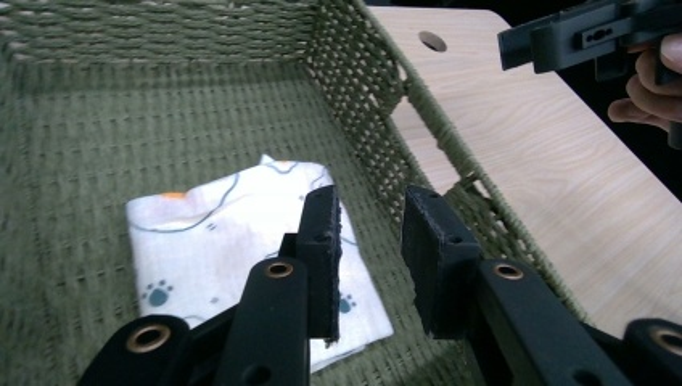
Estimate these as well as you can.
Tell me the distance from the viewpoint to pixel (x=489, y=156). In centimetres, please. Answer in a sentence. The estimated depth of pixel (x=489, y=156) from the camera is 43.2 cm.
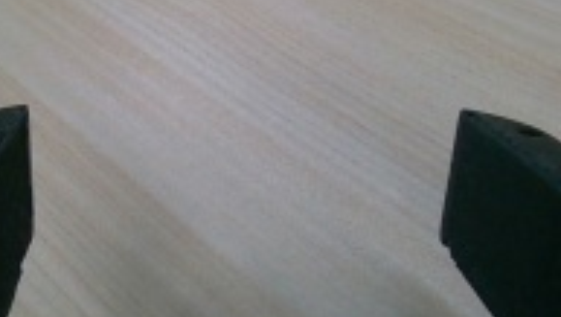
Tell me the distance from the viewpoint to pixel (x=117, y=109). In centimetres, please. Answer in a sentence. The estimated depth of pixel (x=117, y=109) from the camera is 15.2 cm.
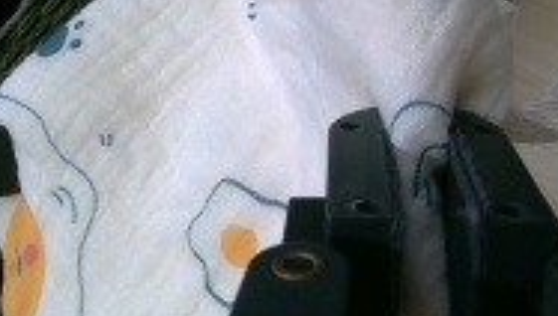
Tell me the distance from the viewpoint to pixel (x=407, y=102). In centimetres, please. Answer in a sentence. The estimated depth of pixel (x=407, y=102) from the camera is 9.8 cm.
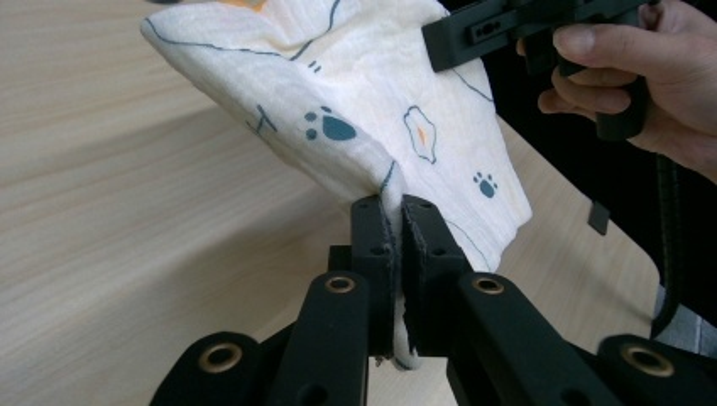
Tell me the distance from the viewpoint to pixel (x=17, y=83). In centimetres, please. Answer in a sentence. The estimated depth of pixel (x=17, y=83) from the camera is 22.2 cm.
